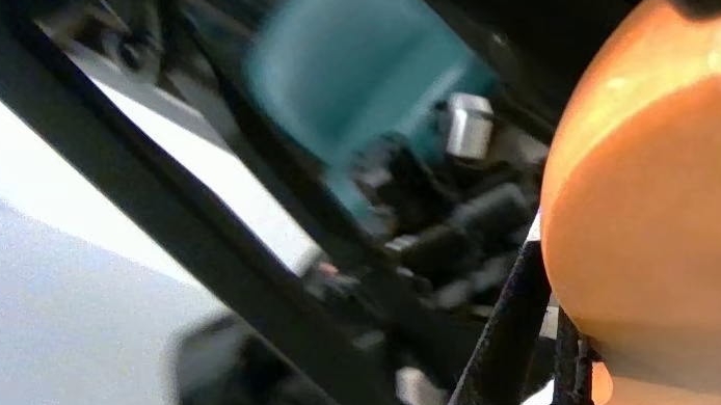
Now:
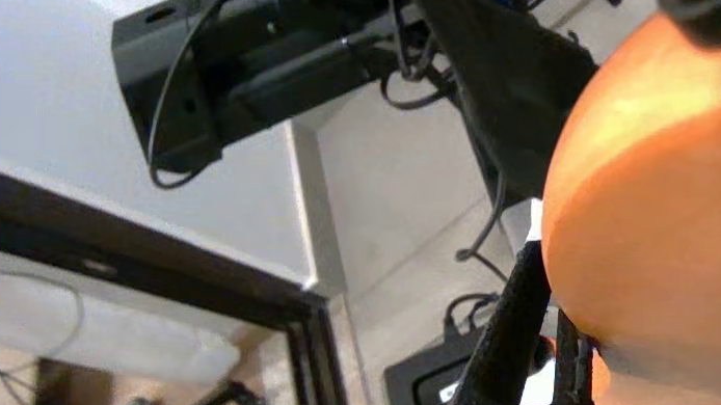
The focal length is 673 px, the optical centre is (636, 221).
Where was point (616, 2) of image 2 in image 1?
hidden
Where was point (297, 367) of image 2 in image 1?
out of view
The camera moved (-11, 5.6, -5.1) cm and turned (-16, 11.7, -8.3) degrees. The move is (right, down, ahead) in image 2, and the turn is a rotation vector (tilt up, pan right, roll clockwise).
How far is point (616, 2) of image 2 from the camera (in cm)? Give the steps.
Match in image 1: hidden, so can't triangulate
Estimated depth ≈ 149.0 cm
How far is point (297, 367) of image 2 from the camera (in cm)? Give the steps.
Match in image 1: out of view, so can't triangulate
Estimated depth ≈ 135.9 cm
